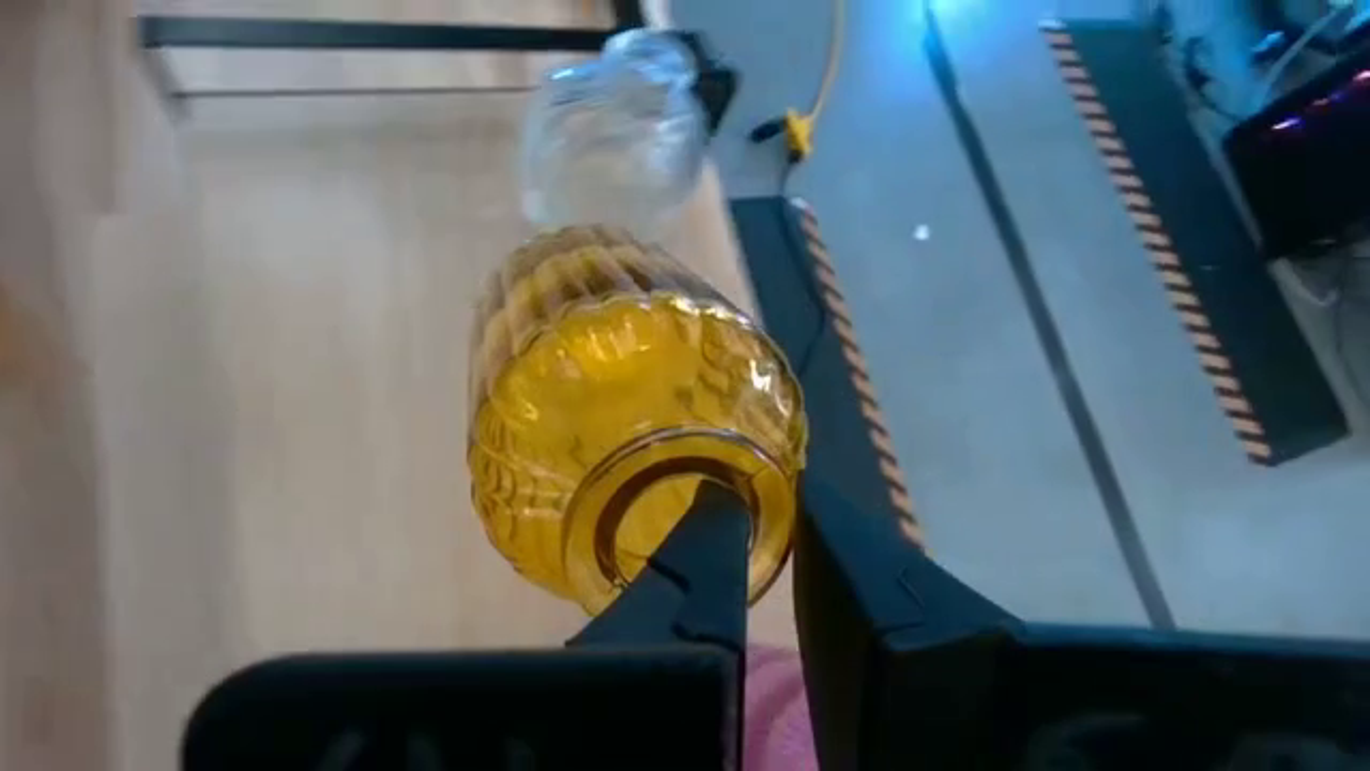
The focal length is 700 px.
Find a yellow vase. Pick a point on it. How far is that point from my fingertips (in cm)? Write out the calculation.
Where the fingertips would meet: at (767, 505), depth ≈ 10.9 cm
Yellow vase: at (634, 388), depth ≈ 10.6 cm
Forward = object depth - fingertip depth = 10.6 - 10.9 = -0.3 cm
Right of the fingertips ≈ -2.0 cm
Down from the fingertips ≈ -1.8 cm
Total distance = sqrt(forward^2 + right^2 + down^2) = sqrt((-0.3)^2 + (-2.0)^2 + (-1.8)^2) = 2.7 cm
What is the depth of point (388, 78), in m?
0.275
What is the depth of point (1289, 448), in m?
1.899
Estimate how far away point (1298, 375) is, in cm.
200.0
